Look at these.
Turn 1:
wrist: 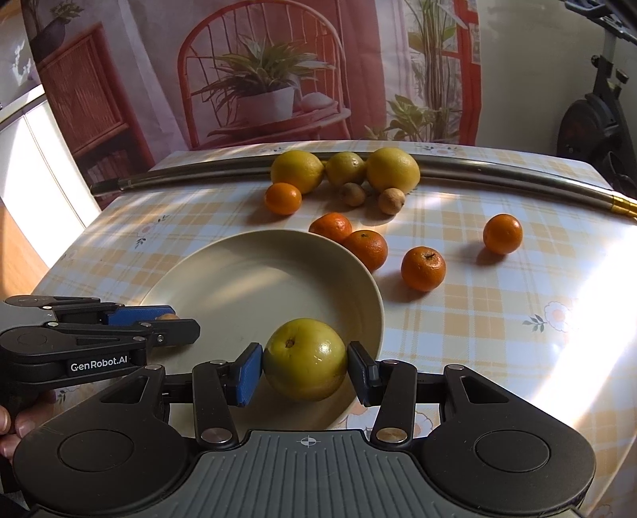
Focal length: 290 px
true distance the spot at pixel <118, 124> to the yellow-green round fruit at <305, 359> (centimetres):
73.9
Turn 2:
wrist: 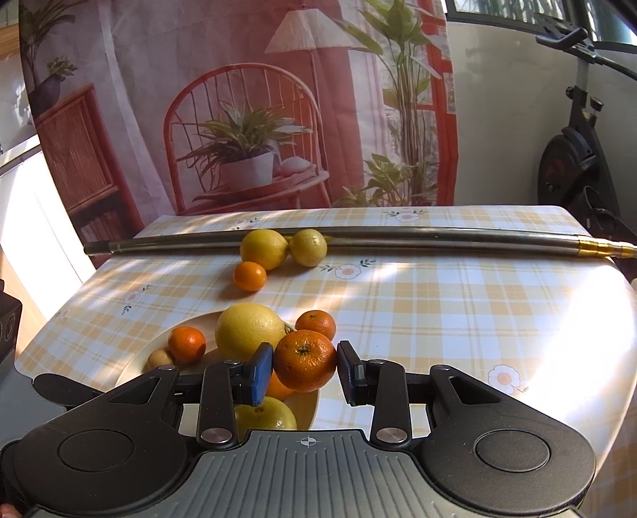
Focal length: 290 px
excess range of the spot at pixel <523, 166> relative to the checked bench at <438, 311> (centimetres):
77.0
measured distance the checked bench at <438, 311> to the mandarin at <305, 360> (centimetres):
20.1
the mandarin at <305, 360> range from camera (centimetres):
12.9
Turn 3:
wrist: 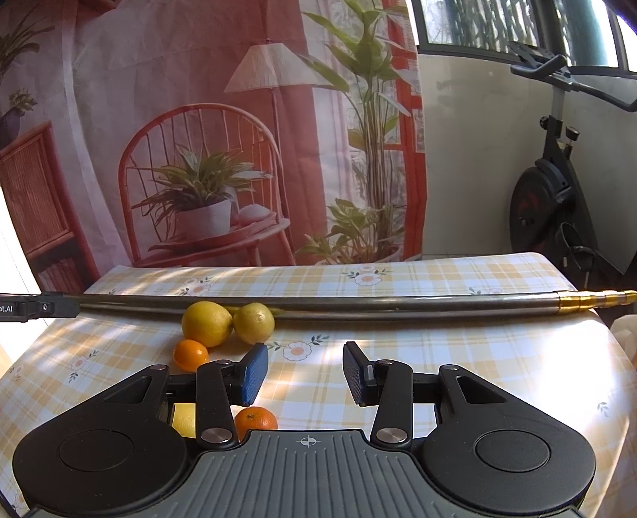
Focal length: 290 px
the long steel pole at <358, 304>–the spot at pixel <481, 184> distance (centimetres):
119.7
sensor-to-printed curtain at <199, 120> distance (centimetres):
58.4
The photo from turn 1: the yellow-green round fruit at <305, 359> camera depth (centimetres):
12.2
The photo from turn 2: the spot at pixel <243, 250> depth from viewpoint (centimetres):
37.2
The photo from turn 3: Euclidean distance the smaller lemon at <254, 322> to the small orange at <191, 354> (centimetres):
7.7
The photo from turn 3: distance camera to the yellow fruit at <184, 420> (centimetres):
18.7
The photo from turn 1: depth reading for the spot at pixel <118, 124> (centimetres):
54.3
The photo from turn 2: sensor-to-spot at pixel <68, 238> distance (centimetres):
102.4
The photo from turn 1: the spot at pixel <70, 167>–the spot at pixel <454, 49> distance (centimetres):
151.1
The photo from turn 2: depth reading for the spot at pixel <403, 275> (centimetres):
33.3
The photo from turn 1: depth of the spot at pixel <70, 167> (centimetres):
92.0
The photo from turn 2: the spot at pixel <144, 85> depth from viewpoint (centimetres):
52.2
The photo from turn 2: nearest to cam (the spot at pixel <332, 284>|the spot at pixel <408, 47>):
spot at pixel <332, 284>
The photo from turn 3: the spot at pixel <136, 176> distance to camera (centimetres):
58.5
